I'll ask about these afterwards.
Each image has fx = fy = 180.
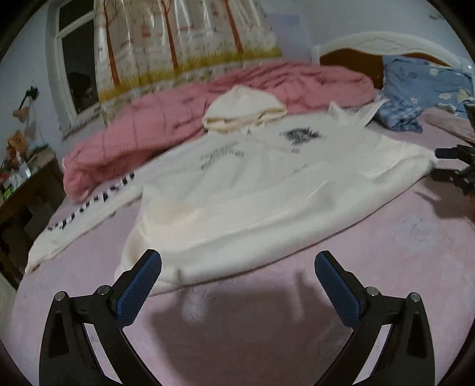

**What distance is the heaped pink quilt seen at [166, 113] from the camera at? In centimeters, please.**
58.2 centimetres.

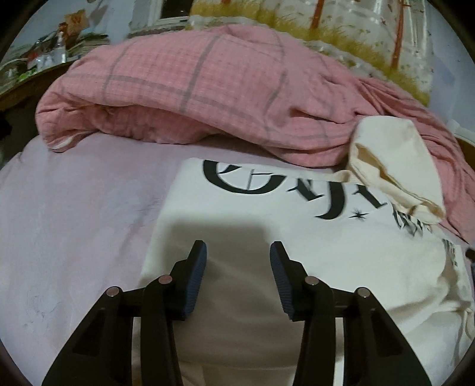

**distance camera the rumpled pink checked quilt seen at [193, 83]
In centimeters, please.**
18.2 centimetres.

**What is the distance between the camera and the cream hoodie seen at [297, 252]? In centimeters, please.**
14.1 centimetres.

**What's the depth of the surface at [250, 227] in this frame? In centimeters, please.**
15.6 centimetres.

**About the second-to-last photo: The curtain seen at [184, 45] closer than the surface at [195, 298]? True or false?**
False.

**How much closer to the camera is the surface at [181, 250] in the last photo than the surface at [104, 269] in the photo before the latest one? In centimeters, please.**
7.5 centimetres.

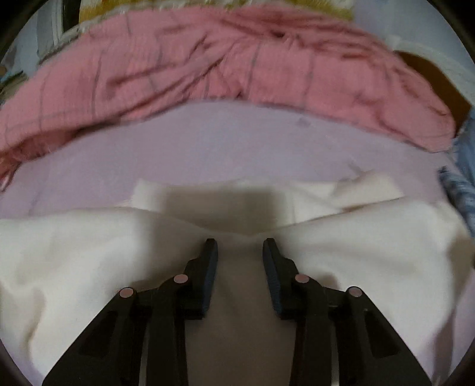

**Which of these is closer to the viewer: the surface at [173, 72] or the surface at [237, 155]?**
The surface at [237, 155].

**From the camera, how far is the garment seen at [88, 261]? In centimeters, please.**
10.1 centimetres.

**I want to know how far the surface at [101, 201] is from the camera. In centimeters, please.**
16.0 centimetres.

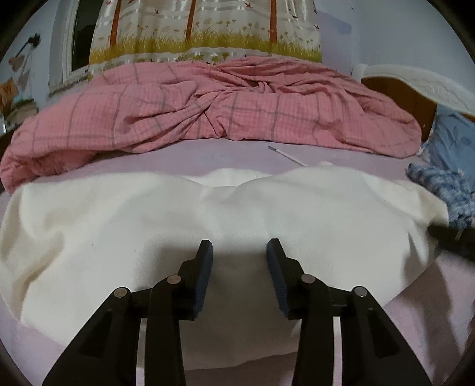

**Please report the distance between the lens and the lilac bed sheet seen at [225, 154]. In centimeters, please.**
35.2 centimetres.

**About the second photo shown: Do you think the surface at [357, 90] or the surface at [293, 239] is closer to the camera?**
The surface at [293, 239].

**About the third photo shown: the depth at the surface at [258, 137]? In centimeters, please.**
22.2 centimetres.

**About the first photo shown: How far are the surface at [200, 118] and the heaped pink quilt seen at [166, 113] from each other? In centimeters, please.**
13.5 centimetres.

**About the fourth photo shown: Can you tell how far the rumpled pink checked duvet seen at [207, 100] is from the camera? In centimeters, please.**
42.4 centimetres.

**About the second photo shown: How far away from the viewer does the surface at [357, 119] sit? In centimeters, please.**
29.7 centimetres.

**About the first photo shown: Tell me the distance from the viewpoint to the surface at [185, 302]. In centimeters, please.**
15.3 centimetres.

